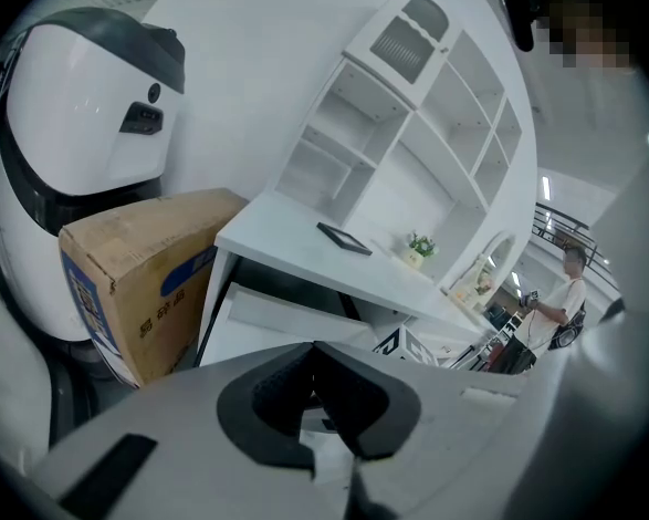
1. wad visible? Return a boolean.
False
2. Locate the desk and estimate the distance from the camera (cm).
(x=325, y=253), 29.9 cm
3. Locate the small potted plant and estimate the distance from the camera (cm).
(x=417, y=245), 80.4 cm
